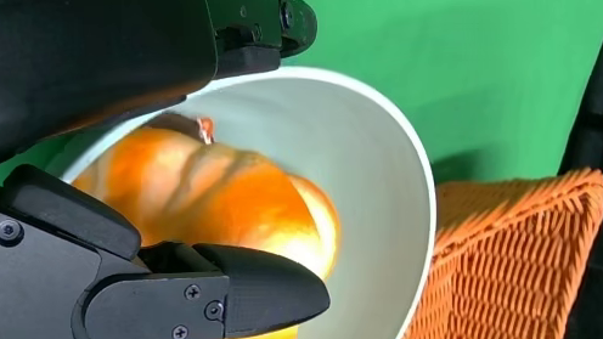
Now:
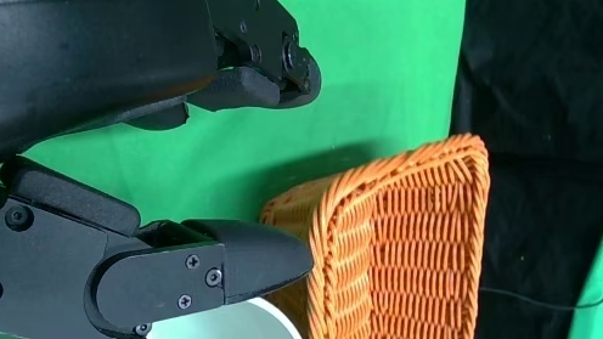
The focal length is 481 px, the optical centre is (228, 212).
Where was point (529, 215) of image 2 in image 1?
out of view
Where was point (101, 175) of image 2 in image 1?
hidden
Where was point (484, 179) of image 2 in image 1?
[597, 212]
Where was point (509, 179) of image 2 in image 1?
out of view
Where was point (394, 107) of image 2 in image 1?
[509, 112]
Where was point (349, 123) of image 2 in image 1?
[453, 136]
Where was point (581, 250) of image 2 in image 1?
out of view
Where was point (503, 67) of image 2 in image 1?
out of view
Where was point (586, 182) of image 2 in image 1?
out of view
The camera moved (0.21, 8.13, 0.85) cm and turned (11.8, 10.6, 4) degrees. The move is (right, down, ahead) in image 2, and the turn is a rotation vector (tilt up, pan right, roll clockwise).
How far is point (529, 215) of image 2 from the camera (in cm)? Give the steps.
In image 1: out of view, so can't triangulate
Depth by eye ≈ 77.5 cm
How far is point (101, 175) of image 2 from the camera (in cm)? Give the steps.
In image 1: hidden, so can't triangulate
Depth by eye ≈ 25.7 cm
